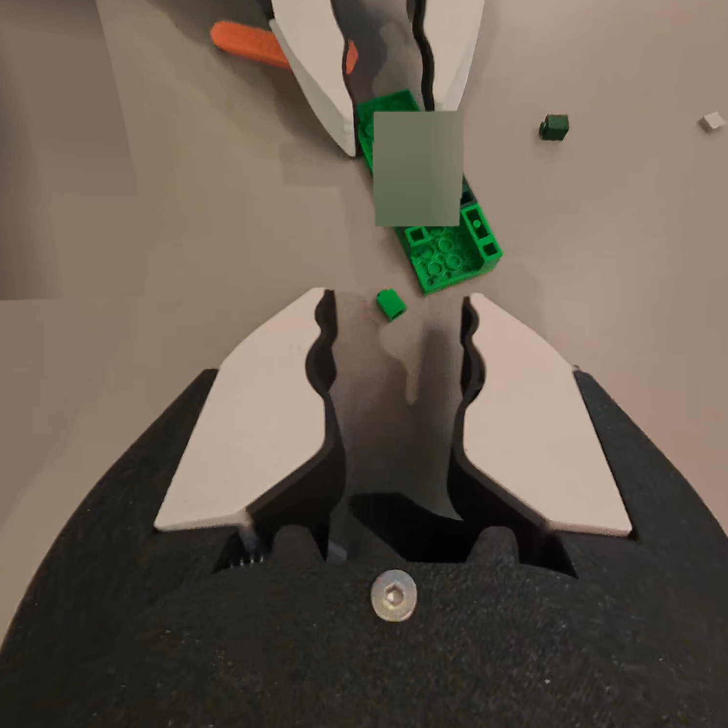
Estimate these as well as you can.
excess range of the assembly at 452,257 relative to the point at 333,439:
8.0 cm
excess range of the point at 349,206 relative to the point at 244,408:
8.5 cm
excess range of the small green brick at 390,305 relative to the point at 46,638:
9.6 cm
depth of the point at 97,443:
15.8 cm
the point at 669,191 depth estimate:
16.3 cm
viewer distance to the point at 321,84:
14.4 cm
